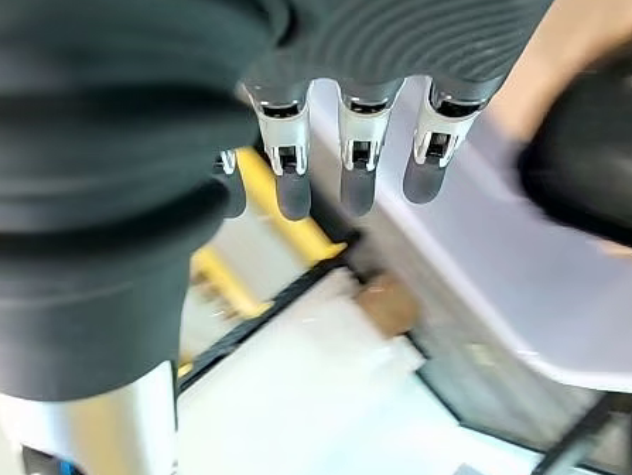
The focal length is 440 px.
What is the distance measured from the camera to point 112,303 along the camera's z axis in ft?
0.205

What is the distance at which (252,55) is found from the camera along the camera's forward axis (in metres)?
0.066

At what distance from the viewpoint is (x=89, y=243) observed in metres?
0.057

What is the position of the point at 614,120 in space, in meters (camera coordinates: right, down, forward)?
(0.165, -0.064, 0.249)

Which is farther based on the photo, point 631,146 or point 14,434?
point 631,146

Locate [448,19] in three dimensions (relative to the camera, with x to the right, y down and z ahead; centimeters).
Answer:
(2.3, -3.7, 7.9)

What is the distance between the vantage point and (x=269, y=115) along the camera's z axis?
144 mm

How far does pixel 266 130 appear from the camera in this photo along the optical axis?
0.495 ft

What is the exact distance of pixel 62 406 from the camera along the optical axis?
0.070 metres

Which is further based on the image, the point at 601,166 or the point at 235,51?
the point at 601,166

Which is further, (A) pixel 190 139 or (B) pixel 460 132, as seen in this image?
(B) pixel 460 132

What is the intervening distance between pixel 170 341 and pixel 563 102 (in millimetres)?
269

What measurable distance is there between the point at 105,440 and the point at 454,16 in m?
0.093

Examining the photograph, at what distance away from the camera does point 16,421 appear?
0.237 feet

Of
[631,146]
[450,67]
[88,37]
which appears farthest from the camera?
[631,146]

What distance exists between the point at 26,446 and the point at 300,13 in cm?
8.3

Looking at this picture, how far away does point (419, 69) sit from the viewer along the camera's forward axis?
9.3 cm

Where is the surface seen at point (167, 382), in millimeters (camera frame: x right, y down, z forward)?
(-27, 26, 80)

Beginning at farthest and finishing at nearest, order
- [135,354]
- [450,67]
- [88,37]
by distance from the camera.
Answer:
[450,67], [135,354], [88,37]

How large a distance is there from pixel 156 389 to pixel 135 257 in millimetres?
30

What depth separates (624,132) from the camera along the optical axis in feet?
0.821

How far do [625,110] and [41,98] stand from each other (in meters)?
0.278
